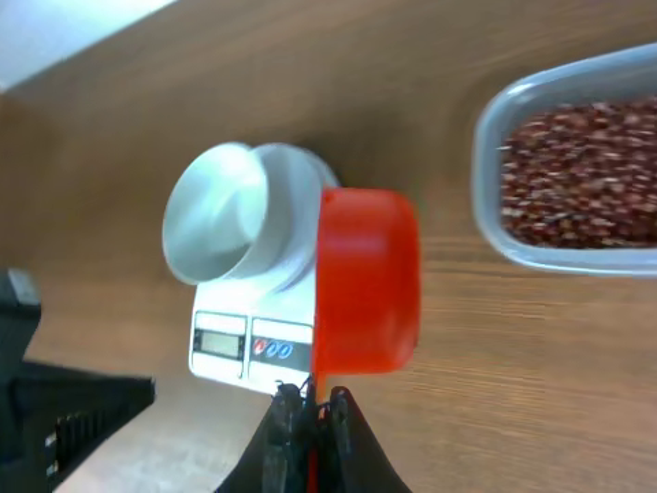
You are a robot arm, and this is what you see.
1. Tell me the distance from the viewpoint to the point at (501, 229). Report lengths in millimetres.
255 mm
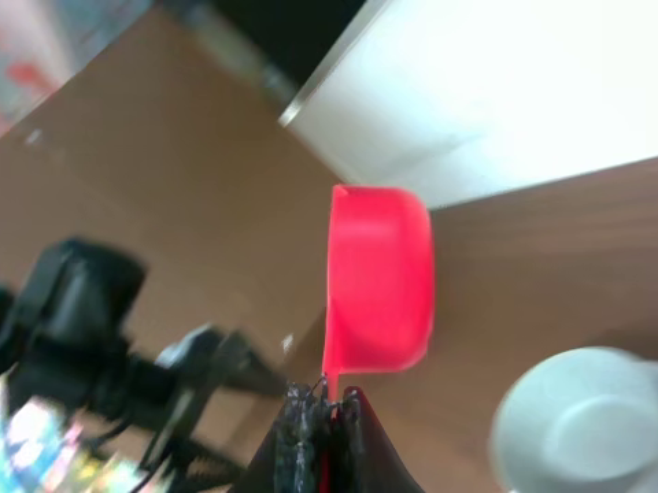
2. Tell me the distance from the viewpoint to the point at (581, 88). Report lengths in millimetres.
541 mm
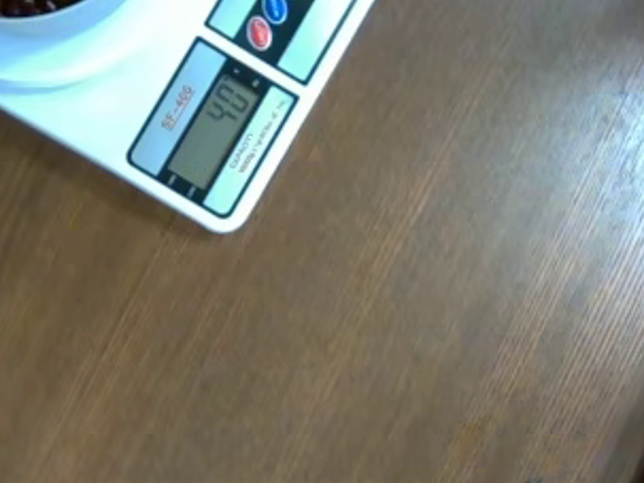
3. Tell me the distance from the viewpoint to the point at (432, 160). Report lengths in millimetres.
352 mm
